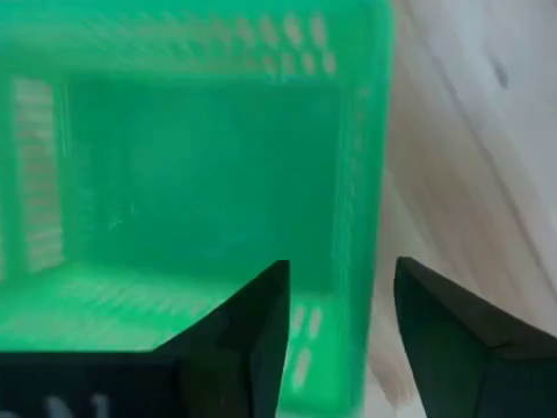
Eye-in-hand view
**Question:** what is distance of pixel x=231, y=146 to the camera
In inches, please. Number only.
**Answer:** 6.2

**Question:** the depth at pixel x=496, y=220? In inches, please. Number only.
**Answer:** 5.3

**Question:** Which of pixel x=179, y=280 and pixel x=518, y=74 is at the front, depth-wise?
**Answer:** pixel x=518, y=74

